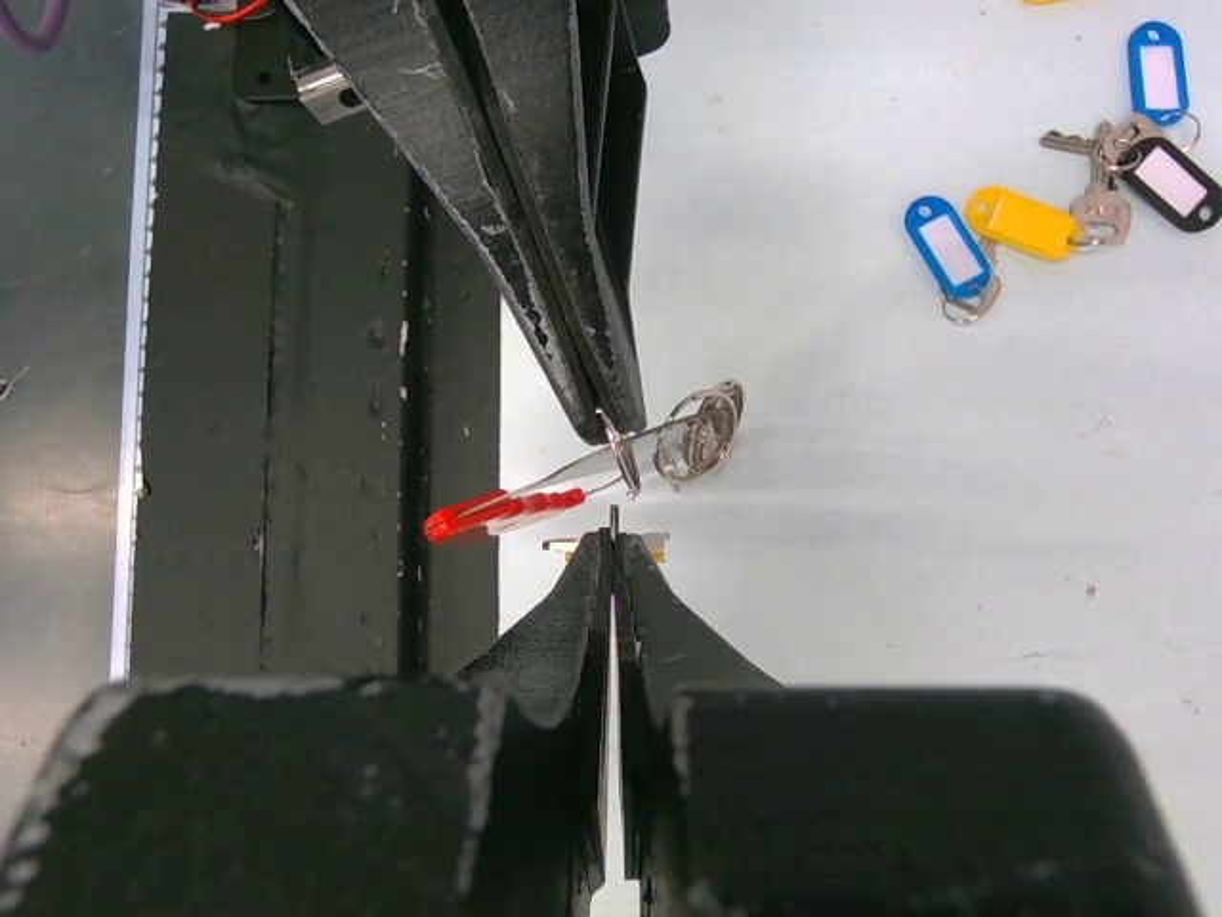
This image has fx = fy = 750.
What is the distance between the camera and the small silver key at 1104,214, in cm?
roughly 31.6 cm

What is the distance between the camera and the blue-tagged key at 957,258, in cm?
roughly 31.6 cm

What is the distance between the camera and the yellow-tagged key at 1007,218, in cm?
roughly 31.6 cm

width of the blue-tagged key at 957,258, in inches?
roughly 0.9 in

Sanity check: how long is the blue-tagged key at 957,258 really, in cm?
roughly 5.6 cm

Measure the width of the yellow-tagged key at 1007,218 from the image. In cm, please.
roughly 2.2 cm

